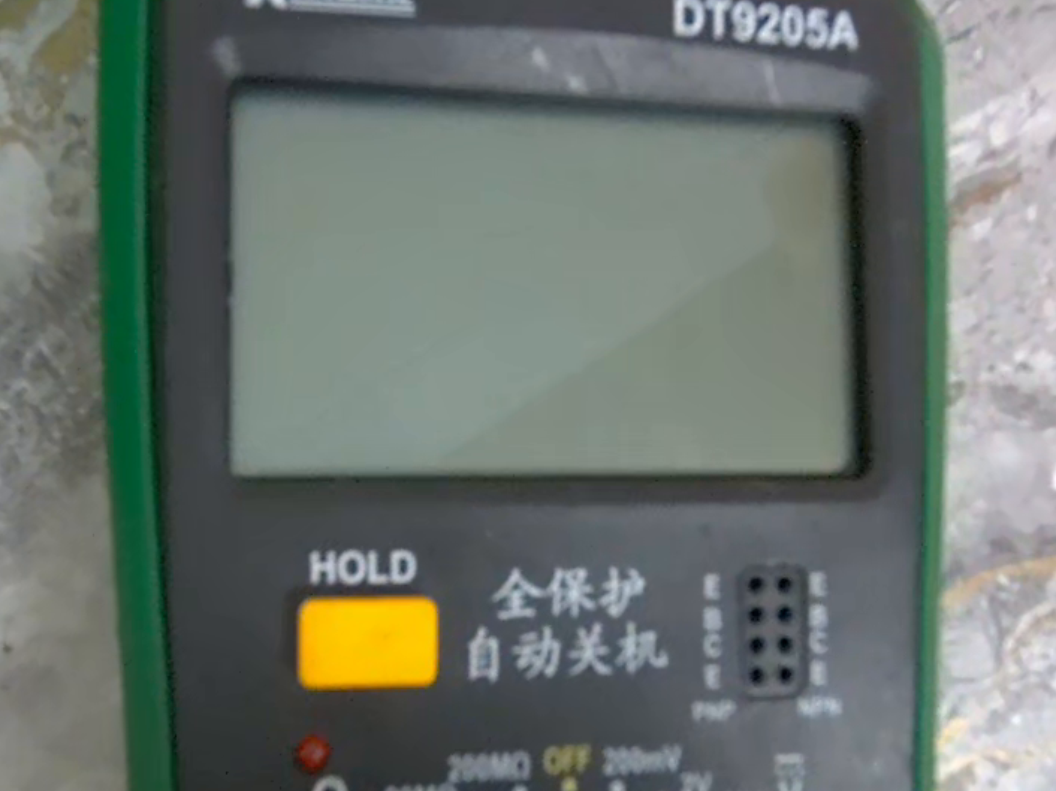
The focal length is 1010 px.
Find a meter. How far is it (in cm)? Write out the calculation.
Position in the image: (527, 184)
Opposite edges: (121, 635), (931, 635)
Apparent span = 931 - 121 = 810 px
Physical span ~ 7.3 cm
Depth = focal length * physical span / apparent span = 1010 * 7.3 / 810 = 9.1 cm
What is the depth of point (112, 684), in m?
0.111
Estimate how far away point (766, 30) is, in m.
0.096
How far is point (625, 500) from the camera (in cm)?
9.0
